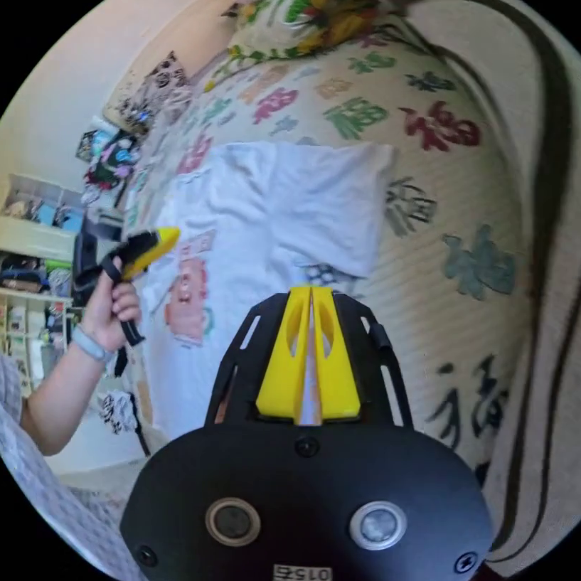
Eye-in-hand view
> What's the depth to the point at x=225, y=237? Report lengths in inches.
13.8 inches
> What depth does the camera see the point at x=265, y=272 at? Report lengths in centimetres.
29.2 centimetres
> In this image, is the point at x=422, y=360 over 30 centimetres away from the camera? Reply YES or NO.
NO
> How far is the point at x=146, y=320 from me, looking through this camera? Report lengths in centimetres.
55.1 centimetres
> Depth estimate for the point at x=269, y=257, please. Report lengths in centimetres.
29.1 centimetres
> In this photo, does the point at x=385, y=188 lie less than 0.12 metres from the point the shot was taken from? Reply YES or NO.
NO
